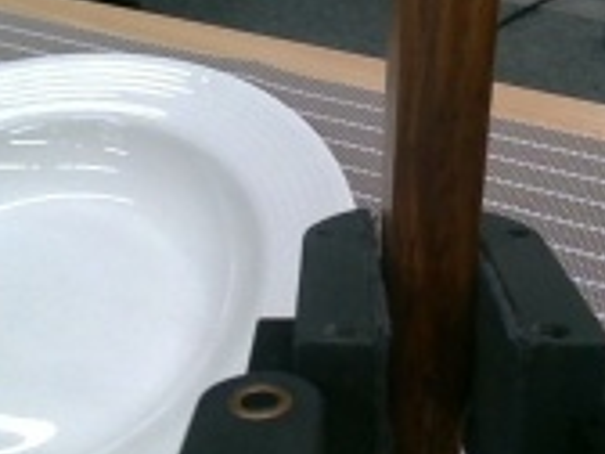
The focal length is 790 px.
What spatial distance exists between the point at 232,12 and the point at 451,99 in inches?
63.85

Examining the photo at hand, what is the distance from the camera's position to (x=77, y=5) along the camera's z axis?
414 mm

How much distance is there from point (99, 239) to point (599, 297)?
172 mm

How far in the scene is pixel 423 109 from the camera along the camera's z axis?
0.252ft

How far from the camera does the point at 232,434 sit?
0.217 feet

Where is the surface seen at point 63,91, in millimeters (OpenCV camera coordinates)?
(-91, -51, 303)

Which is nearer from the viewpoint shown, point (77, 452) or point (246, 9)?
point (77, 452)

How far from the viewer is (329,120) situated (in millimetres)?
328

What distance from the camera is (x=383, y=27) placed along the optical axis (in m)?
1.548

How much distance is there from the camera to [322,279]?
8.8 centimetres

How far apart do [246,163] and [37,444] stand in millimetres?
109

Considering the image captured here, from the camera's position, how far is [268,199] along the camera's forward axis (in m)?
0.257

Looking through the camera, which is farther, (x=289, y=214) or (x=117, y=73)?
(x=117, y=73)

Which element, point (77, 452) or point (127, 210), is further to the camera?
point (127, 210)

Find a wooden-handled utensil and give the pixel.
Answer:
[437, 73]

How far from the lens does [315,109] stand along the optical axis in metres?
0.334

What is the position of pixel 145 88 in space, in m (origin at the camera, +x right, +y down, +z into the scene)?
(-0.059, -0.052, 0.300)

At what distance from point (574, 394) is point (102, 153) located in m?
0.249
